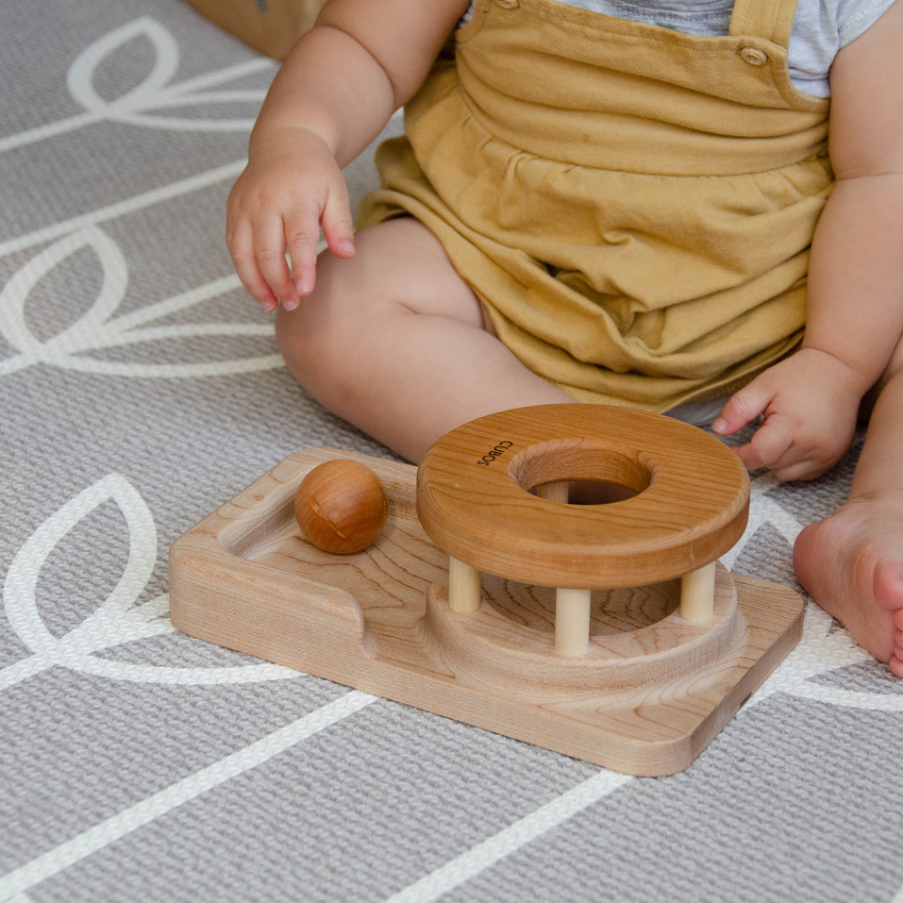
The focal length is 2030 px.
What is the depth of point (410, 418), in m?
1.053
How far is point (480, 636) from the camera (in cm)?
89.2
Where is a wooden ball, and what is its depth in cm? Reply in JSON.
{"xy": [342, 507], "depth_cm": 96.3}
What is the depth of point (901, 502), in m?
0.983
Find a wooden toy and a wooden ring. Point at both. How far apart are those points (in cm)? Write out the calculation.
Wooden toy: pixel (514, 584), depth: about 94.7 cm
Wooden ring: pixel (581, 535), depth: about 85.3 cm
Difference across the image: about 4.0 cm
Depth difference = 94.7 - 85.3 = 9.4 cm
Total distance = sqrt(difference across the image^2 + depth difference^2) = sqrt(4.0^2 + 9.4^2) = 10.2 cm
